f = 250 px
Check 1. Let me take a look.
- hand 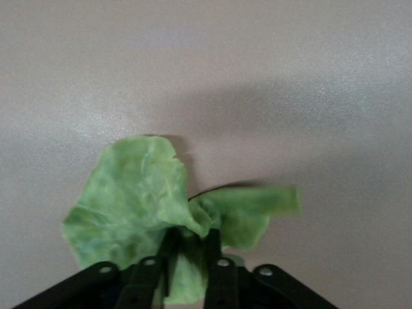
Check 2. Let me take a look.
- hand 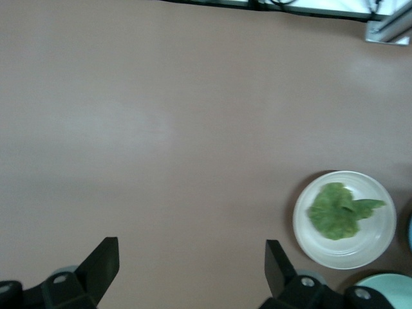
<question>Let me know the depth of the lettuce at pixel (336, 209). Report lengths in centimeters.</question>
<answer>50.1 cm</answer>
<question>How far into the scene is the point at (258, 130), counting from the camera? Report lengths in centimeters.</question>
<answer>51.7 cm</answer>
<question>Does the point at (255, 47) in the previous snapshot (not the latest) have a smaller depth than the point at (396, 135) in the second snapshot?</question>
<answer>Yes</answer>
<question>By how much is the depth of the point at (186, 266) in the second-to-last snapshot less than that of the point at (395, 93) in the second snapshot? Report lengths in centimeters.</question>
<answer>36.1 cm</answer>
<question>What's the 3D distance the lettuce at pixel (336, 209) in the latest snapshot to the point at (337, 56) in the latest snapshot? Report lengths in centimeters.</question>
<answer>31.2 cm</answer>
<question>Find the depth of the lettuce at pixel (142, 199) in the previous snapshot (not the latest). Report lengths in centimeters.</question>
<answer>14.1 cm</answer>
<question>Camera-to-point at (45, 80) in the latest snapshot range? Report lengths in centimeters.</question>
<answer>52.6 cm</answer>
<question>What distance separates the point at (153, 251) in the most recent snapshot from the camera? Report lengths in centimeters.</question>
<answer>53.0 cm</answer>
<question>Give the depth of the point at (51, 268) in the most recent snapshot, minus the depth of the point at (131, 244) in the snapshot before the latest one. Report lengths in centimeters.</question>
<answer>39.1 cm</answer>
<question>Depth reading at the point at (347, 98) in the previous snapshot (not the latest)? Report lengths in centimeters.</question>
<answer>15.6 cm</answer>
